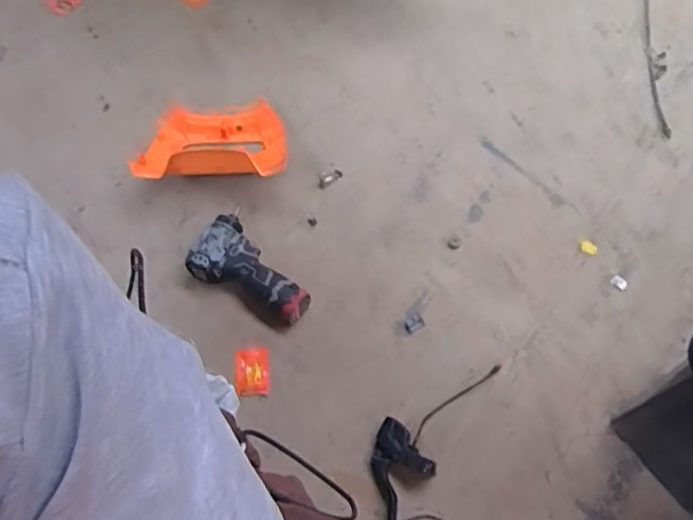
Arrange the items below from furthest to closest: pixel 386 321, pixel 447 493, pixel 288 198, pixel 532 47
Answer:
pixel 532 47, pixel 288 198, pixel 386 321, pixel 447 493

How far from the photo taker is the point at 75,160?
1.02 metres

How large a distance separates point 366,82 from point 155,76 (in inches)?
15.58

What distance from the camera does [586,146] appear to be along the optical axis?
1.01 meters

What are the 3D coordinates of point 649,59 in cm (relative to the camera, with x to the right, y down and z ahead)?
(56.9, -37.7, 109.9)

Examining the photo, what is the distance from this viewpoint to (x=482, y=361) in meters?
0.84

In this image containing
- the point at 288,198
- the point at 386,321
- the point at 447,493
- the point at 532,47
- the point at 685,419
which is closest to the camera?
the point at 685,419

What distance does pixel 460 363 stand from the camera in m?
0.84

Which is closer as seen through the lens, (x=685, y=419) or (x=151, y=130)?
(x=685, y=419)

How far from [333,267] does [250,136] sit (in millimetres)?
291

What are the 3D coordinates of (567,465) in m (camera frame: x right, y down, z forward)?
(0.289, 0.269, 0.766)

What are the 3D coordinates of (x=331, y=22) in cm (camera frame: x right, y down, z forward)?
(-2.9, -46.4, 114.3)

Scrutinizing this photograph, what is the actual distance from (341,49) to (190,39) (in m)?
0.30

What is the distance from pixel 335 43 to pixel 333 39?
1.3cm

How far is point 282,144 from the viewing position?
3.321 ft

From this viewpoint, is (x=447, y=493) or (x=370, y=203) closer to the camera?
(x=447, y=493)

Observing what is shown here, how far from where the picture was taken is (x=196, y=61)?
1.12 meters

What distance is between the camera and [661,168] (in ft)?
3.23

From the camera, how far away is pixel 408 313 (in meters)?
0.88

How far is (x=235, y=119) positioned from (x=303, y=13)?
0.29 m

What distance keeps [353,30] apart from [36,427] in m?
1.08

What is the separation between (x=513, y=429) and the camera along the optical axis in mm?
791
